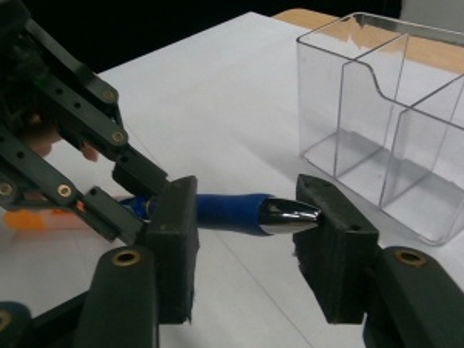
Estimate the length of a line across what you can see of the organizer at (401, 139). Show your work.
Physical size ~ 12.1 cm
Edges: (392, 216), (430, 28)
Apparent size = sqrt((430 - 392)**2 + (216 - 28)**2) = 192 px
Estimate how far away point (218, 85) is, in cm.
40.7
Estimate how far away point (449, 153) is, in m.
0.166
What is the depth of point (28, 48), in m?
0.151
